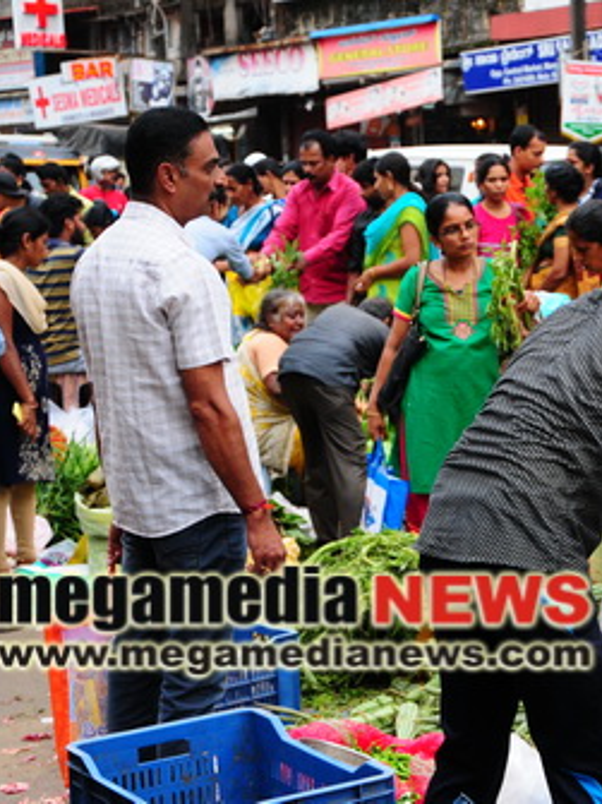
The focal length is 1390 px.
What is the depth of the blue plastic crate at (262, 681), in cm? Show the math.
Opposite edges: (259, 624), (259, 706)
Physical size ~ 26.1 cm
Apparent size = 706 - 624 = 82 px
Distance = focal length * physical size / apparent size = 1390 * 26.1 / 82 = 442.4 cm
